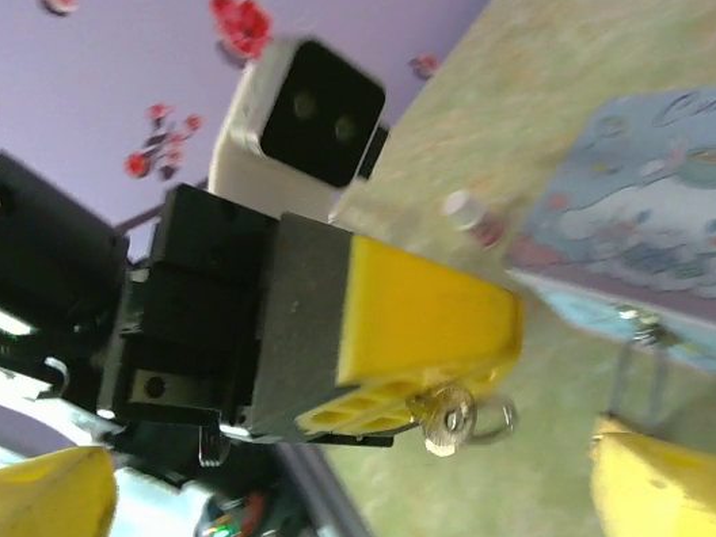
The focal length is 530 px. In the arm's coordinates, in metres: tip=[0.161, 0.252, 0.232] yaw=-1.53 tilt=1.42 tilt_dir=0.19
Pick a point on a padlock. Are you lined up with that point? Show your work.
Padlock: at (450, 418)
Spot straight below the gripper: below the image
Gap right in the image ~ 0.004 m
Gap up in the image ~ 0.022 m
Image right, in the arm's axes = (cos(yaw), sin(yaw)) = (cos(-1.53), sin(-1.53)) = (0.041, -0.999)
Image up, in the arm's axes = (-sin(yaw), cos(yaw)) = (0.999, 0.041)
Move = gap right * image right + gap up * image up = 0.004 * (0.041, -0.999) + 0.022 * (0.999, 0.041) = (0.022, -0.003) m
Target = tip + move = (0.161, 0.252) + (0.022, -0.003) = (0.183, 0.249) m
Distance to move = sqrt(0.022**2 + (-0.003)**2) = 0.022 m
Lined up (within 0.02 m)? 0.022 >= 0.02, so no
